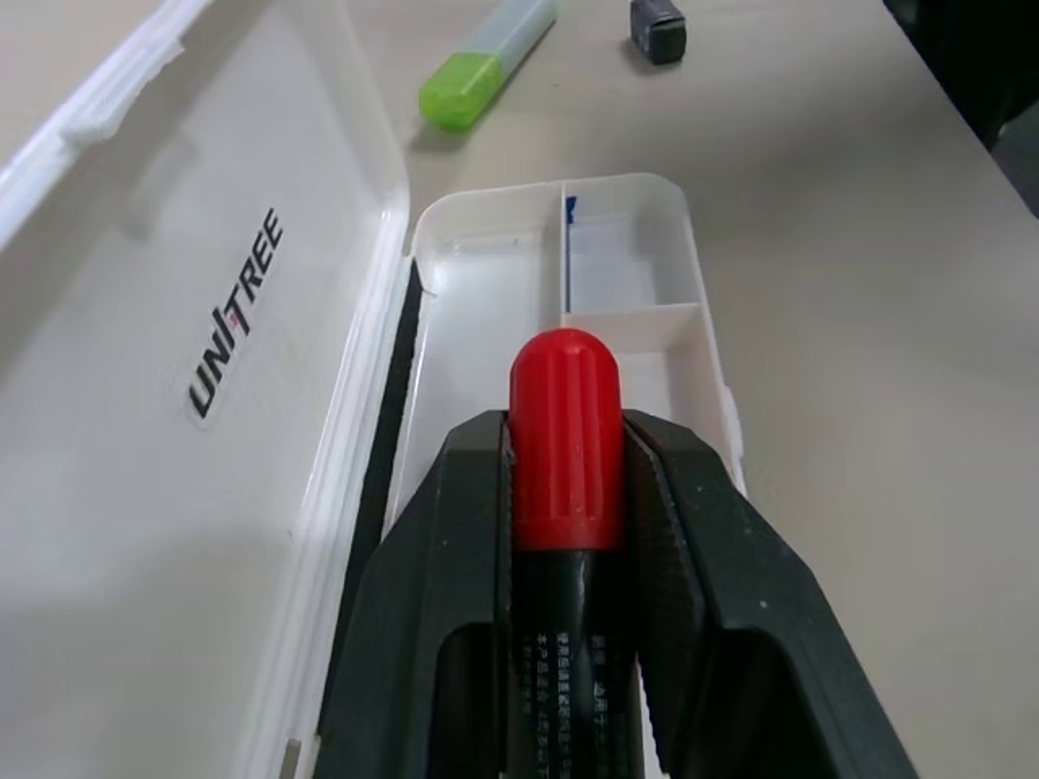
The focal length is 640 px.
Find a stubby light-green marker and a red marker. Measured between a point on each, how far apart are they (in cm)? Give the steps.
Stubby light-green marker: at (466, 81), depth: about 24.5 cm
Red marker: at (572, 718), depth: about 7.2 cm
Difference across the image: about 16.0 cm
Depth difference = 24.5 - 7.2 = 17.3 cm
Distance = sqrt(difference across the image^2 + depth difference^2) = sqrt(16.0^2 + 17.3^2) = 23.6 cm
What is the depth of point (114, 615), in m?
0.081
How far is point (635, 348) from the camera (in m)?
0.166
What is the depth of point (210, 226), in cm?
11.1
